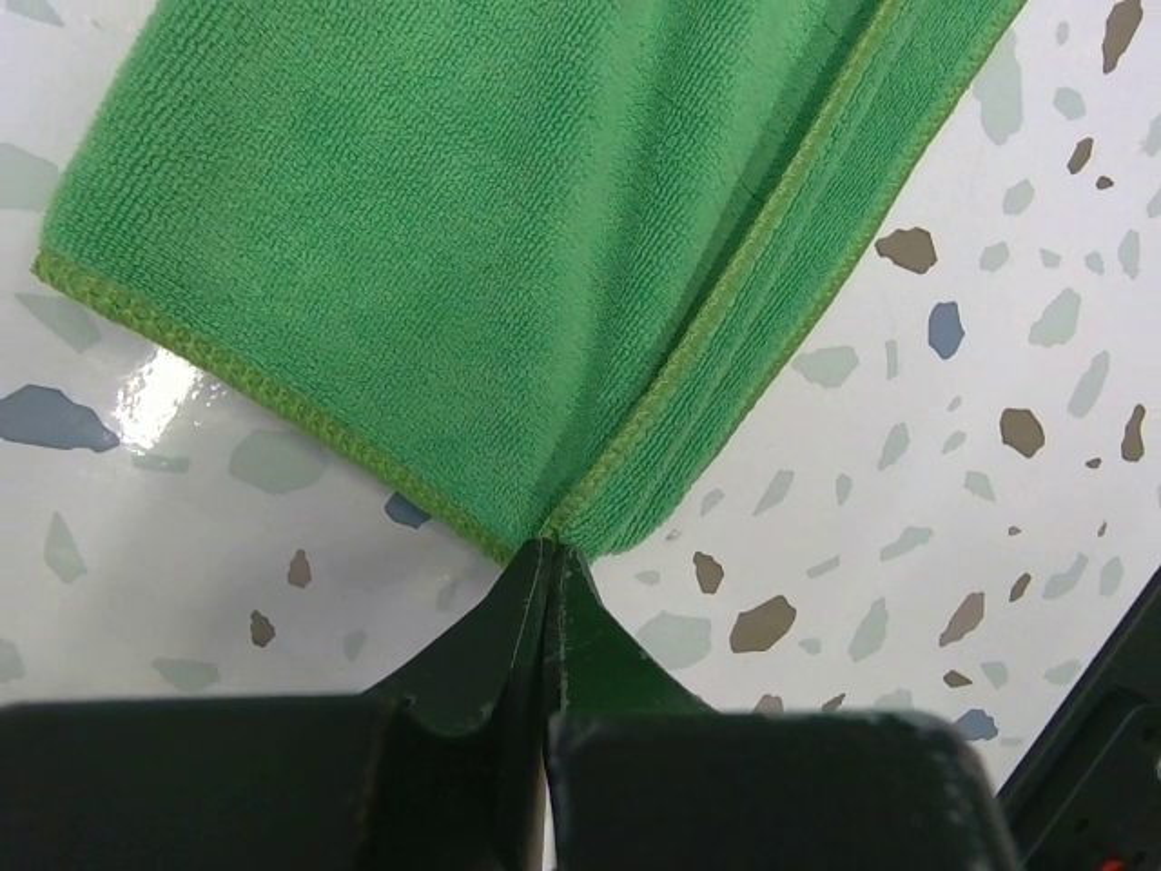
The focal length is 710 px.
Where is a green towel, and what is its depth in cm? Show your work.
Position in the image: (514, 245)
Edge pixels: (46, 279), (842, 279)
Size in pixels = 842 - 46 = 796 px
Real size ≈ 16.6 cm
Distance from the camera = focal length × real size / size in pixels = 710 × 16.6 / 796 = 14.8 cm
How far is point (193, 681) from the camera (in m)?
0.158
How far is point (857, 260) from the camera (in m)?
0.173
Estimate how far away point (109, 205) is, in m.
0.125
